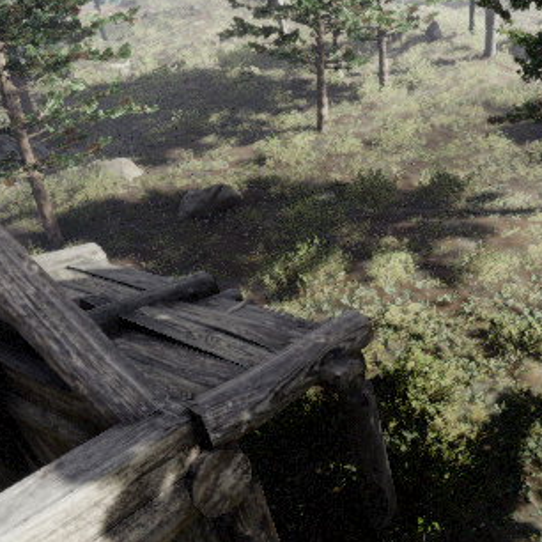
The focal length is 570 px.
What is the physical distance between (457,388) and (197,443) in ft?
20.2

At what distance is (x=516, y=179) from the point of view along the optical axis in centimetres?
1671

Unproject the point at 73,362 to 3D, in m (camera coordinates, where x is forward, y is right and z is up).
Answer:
(4.44, -1.42, -0.69)

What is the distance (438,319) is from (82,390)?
27.0 ft

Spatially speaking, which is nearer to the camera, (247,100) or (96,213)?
(96,213)

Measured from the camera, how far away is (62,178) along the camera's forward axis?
62.0 ft

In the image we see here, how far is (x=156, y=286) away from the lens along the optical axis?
24.0ft

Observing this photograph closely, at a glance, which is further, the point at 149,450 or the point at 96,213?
the point at 96,213

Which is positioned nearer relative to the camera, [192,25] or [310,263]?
[310,263]

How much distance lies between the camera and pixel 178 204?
17.7m

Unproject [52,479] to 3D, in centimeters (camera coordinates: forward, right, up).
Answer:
(371, -134, -131)

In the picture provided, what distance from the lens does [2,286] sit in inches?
188

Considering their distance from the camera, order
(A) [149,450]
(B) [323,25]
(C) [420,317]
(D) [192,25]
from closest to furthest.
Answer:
(A) [149,450], (C) [420,317], (B) [323,25], (D) [192,25]

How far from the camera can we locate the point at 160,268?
14.6 m

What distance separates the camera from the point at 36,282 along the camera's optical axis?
4807 mm

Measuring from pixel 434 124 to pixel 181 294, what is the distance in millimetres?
17101

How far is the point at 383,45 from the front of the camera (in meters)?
24.6

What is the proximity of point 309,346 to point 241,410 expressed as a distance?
1077mm

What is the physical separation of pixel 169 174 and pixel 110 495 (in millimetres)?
16157

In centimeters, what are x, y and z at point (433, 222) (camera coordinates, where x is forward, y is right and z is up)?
(1498, 443, 130)

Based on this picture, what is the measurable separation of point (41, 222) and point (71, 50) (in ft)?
20.5

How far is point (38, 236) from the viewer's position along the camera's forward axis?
16663 mm

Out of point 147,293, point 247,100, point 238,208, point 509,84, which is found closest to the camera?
point 147,293
